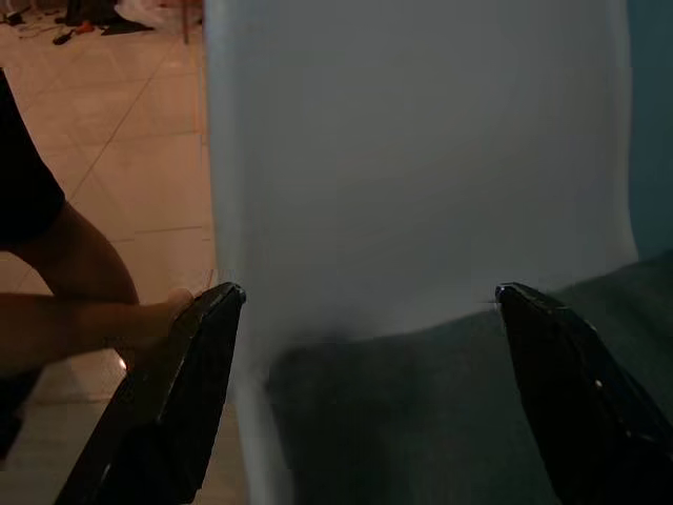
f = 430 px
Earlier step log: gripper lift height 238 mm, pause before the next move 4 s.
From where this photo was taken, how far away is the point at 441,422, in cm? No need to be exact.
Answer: 31 cm.
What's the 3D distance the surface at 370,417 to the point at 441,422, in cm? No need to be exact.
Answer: 5 cm.
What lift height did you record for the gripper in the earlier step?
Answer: 238 mm
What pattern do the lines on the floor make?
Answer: A grid of tile joints
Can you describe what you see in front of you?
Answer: Between my two black gripper fingers is a pale, smooth surface with a dark grey-green cloth lying across its lower part. On the left, part of a person is visible above a tiled floor, with some items on the floor in the far corner. The scene is dimly lit, and there is a blue area along the right edge.
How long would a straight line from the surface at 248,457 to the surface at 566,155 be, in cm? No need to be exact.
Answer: 36 cm.
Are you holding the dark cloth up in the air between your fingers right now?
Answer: No, the cloth is lying on the surface below.
